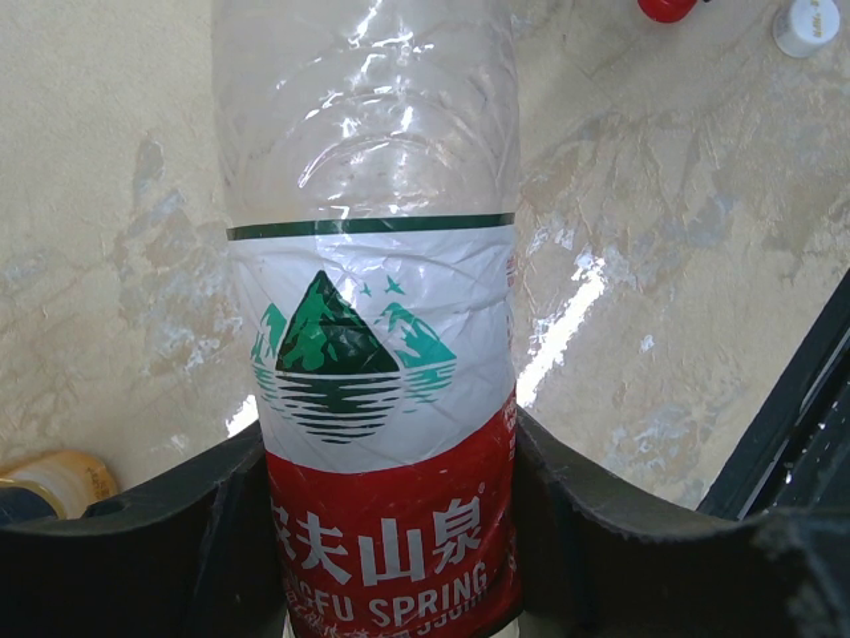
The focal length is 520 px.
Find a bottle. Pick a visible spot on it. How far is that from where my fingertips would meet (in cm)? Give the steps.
Where the fingertips would meet: at (404, 408), depth ≈ 14.8 cm
Bottle: at (367, 112), depth ≈ 7.9 cm
Forward = object depth - fingertip depth = 7.9 - 14.8 = -6.9 cm
Right of the fingertips ≈ -0.2 cm
Down from the fingertips ≈ -5.7 cm
Distance = √(forward² + right² + down²) = √((-6.9)² + (-0.2)² + (-5.7)²) = 9.0 cm
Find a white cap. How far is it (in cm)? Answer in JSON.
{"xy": [806, 25], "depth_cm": 27.4}
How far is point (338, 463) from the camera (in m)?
0.085
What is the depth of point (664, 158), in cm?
27.6
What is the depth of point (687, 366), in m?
0.271
